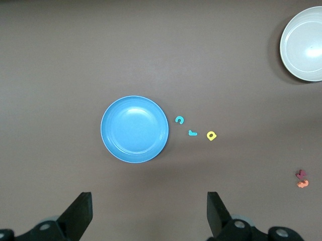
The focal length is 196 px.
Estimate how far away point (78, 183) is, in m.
0.614
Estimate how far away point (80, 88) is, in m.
0.582
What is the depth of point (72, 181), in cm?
61.5
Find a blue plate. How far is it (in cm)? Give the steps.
Position in the image: (134, 129)
Endpoints: (100, 129), (168, 129)
Apparent size = 168 - 100 = 68 px
True size ~ 20.0 cm
Depth = focal length * true size / apparent size = 196 * 20.0 / 68 = 57.6 cm
